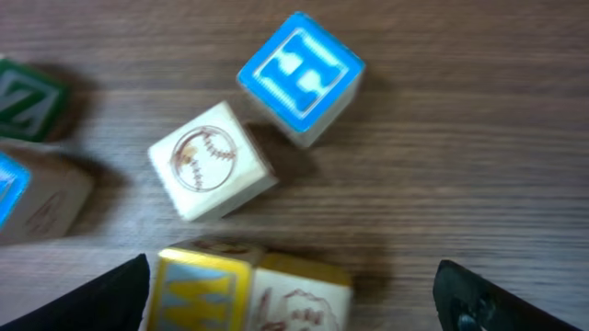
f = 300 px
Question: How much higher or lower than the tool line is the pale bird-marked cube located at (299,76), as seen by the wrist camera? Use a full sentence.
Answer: The tool-frame vertical offset from the gripper line to the pale bird-marked cube located at (299,76) comes out to 2.2 inches up.

